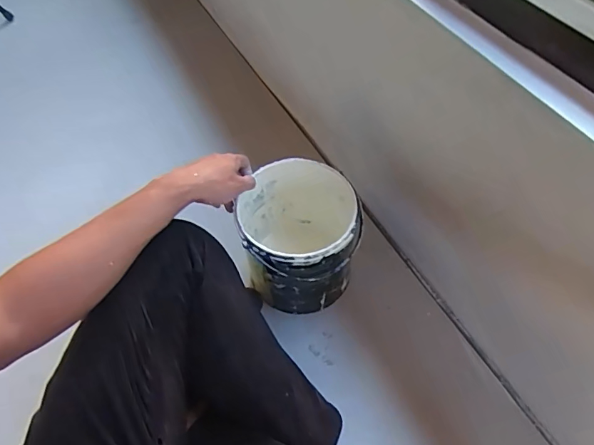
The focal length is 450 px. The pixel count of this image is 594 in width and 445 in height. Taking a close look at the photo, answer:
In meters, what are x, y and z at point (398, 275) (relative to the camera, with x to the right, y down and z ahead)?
(0.174, 0.092, 0.767)

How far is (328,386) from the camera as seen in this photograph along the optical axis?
690mm

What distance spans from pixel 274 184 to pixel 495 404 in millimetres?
483

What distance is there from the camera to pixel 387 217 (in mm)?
950

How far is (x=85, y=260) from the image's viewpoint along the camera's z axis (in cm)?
49.1

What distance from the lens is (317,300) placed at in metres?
0.723

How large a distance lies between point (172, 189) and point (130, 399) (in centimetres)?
24.9

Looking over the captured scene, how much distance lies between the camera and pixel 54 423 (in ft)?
1.651

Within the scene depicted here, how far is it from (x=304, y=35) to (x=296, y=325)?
37.59 inches

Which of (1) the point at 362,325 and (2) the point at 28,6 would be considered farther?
(2) the point at 28,6

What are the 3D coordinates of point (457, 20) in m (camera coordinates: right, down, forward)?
(0.165, -0.208, 0.466)

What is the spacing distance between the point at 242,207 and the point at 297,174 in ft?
0.351

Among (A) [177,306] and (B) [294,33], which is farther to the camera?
(B) [294,33]

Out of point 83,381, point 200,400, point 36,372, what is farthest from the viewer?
point 36,372

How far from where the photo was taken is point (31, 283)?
463mm

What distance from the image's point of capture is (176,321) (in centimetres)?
54.7

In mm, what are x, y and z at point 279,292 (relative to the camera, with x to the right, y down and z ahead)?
(-28, 109, 698)

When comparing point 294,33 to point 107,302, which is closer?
point 107,302

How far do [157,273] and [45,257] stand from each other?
0.118m

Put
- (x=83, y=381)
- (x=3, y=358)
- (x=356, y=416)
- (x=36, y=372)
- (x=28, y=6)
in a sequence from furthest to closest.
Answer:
1. (x=28, y=6)
2. (x=36, y=372)
3. (x=356, y=416)
4. (x=83, y=381)
5. (x=3, y=358)

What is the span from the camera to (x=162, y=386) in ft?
1.720

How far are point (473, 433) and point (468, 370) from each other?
93mm

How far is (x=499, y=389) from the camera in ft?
2.230
